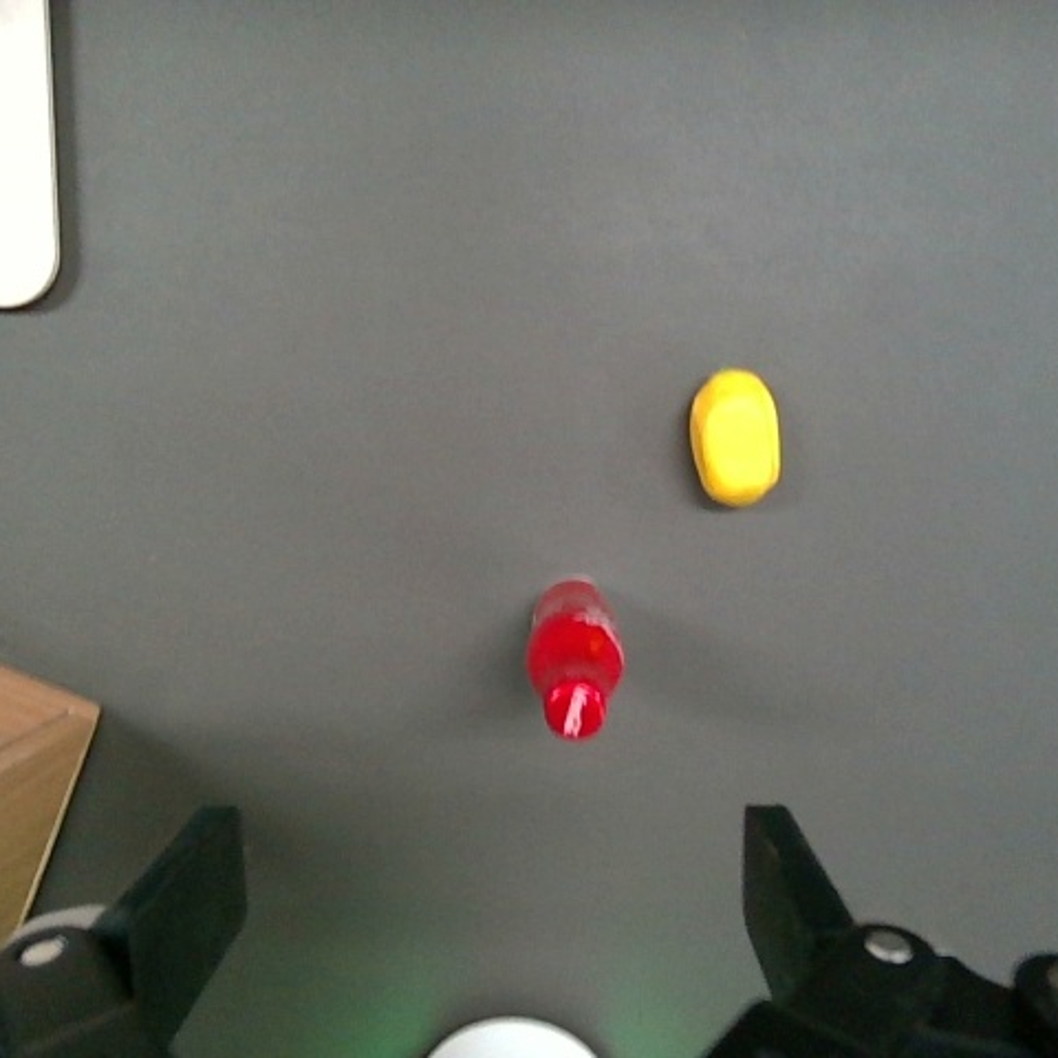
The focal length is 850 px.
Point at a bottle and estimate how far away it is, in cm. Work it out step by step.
Pixel: (574, 649)
Endpoints: (527, 659), (622, 659)
Apparent size = 622 − 527 = 95 px
Actual size ≈ 4.9 cm
Distance from the camera = focal length × actual size ÷ apparent size = 850 × 4.9 ÷ 95 = 43.8 cm
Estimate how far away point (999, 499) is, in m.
0.547
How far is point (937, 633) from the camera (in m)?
0.559
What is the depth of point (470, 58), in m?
0.516
